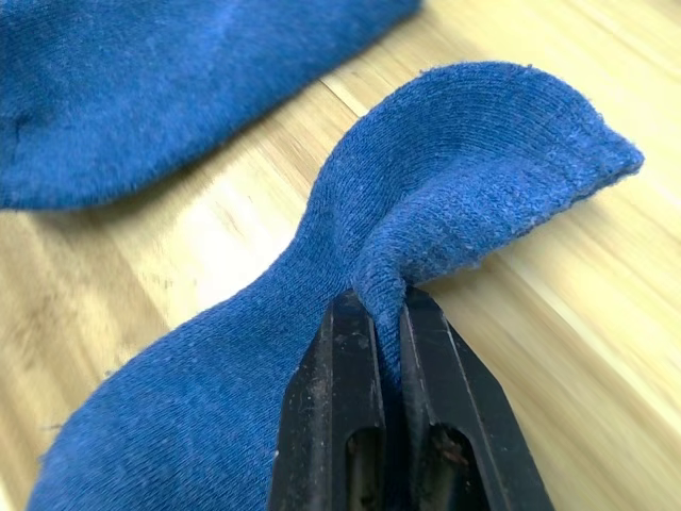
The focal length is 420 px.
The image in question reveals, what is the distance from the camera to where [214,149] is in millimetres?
131

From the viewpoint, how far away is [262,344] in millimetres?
99

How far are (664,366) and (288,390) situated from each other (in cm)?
9.5

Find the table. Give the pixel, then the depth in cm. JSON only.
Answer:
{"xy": [553, 310], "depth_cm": 10.8}

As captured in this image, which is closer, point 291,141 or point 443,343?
point 443,343

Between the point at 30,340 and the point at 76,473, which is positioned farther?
the point at 30,340

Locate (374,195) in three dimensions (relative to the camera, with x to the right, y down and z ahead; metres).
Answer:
(0.008, -0.014, 0.102)

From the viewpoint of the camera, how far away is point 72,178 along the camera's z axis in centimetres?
12.4

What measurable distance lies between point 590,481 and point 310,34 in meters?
0.147

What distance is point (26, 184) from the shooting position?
123 millimetres

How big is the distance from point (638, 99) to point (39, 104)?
0.186m

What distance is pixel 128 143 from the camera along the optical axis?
5.03 inches

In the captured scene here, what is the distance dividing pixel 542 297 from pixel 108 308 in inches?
4.77

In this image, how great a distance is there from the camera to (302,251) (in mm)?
105

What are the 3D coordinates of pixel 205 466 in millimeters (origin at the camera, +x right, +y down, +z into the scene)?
(-29, 46, 88)

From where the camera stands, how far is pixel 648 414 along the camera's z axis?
0.099 metres

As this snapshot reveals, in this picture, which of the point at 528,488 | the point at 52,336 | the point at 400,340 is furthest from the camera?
the point at 52,336

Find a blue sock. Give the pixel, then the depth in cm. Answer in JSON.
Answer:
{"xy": [426, 202], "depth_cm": 9.2}

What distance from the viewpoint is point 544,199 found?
9.2 centimetres
